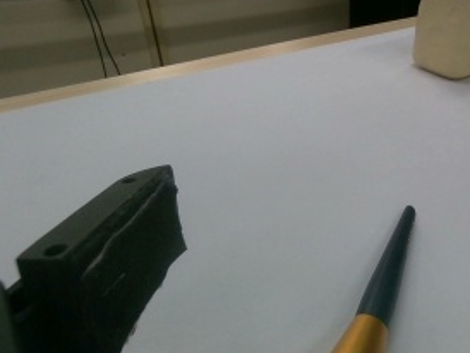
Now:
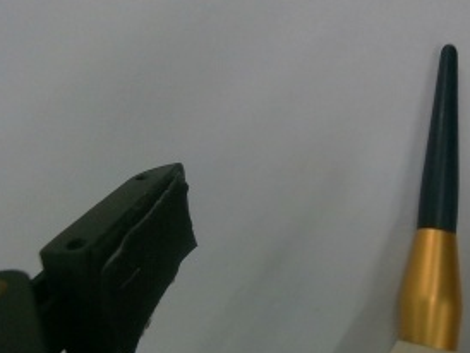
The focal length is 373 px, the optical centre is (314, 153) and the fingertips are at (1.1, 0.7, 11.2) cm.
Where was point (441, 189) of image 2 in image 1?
[382, 280]
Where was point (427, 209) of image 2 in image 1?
[369, 299]
